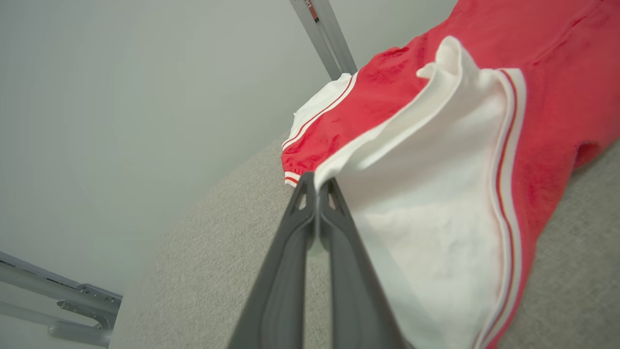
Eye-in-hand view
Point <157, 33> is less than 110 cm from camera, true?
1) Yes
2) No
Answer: 1)
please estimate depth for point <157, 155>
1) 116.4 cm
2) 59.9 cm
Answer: 2)
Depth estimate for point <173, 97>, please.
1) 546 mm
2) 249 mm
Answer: 1)
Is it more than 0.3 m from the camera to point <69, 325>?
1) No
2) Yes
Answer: 2)
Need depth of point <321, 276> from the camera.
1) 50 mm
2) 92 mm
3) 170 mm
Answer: 3)
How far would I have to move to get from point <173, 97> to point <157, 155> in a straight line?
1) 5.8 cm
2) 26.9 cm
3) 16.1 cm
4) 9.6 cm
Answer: 3)
